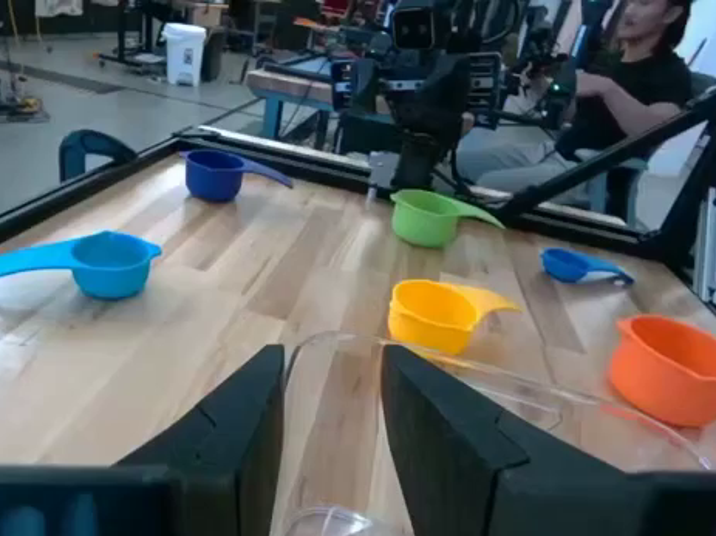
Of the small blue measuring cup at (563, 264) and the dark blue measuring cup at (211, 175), the dark blue measuring cup is taller.
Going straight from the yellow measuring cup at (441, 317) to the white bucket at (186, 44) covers 546.5 cm.
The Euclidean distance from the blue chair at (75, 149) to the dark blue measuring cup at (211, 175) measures 19.2 cm.
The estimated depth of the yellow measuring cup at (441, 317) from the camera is 42.8 cm.
